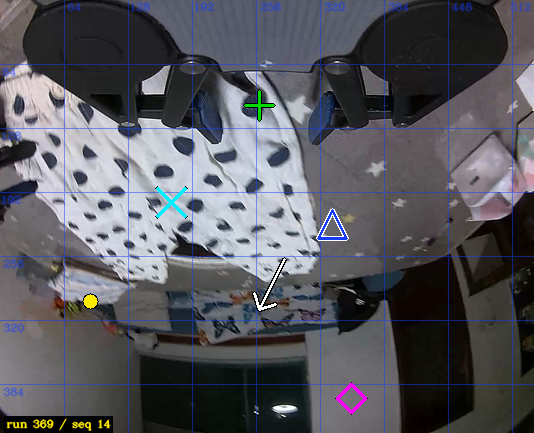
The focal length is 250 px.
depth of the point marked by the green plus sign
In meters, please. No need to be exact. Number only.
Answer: 0.16
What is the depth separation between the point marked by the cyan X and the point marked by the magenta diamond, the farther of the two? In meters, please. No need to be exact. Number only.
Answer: 1.20
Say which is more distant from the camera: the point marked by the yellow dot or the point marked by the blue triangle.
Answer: point marked by the yellow dot
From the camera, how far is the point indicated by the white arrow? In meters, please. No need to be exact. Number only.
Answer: 1.77
